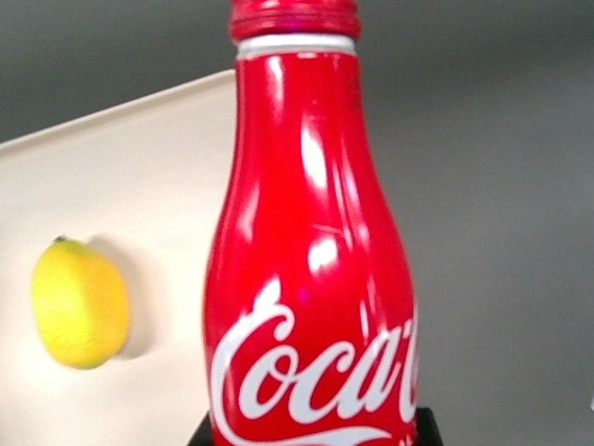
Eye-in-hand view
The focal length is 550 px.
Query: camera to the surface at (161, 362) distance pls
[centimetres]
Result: 38.6 cm
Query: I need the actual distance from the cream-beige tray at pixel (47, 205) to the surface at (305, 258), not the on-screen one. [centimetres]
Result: 34.4 cm
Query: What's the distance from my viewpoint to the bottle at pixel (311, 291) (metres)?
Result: 0.101 m
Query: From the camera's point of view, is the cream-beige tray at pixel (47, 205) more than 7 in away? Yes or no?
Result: yes
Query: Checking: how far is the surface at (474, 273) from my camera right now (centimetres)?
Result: 35.9 cm
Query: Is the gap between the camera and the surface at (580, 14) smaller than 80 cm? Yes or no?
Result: yes
